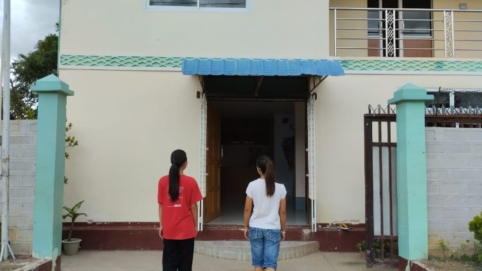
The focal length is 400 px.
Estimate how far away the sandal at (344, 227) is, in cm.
619.9
